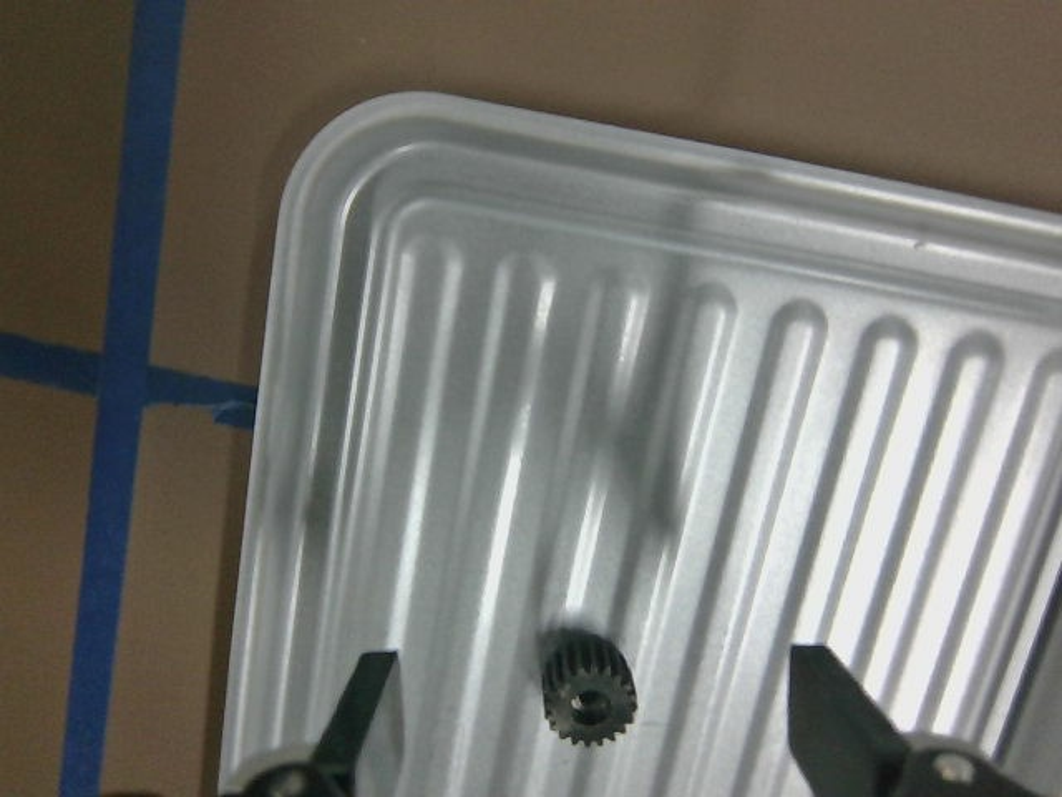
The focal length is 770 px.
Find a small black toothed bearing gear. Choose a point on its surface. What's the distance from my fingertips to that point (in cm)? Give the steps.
Where the fingertips would meet: pixel (591, 676), depth: about 16.0 cm
Small black toothed bearing gear: pixel (588, 681), depth: about 17.3 cm
Forward = object depth - fingertip depth = 17.3 - 16.0 = 1.3 cm
Right of the fingertips: about 0.0 cm
Down from the fingertips: about 0.6 cm
Straight-line distance = sqrt(forward^2 + right^2 + down^2) = sqrt(1.3^2 + 0.0^2 + 0.6^2) = 1.4 cm
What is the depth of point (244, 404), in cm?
17.2
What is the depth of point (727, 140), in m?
0.161
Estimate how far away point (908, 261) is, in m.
0.166
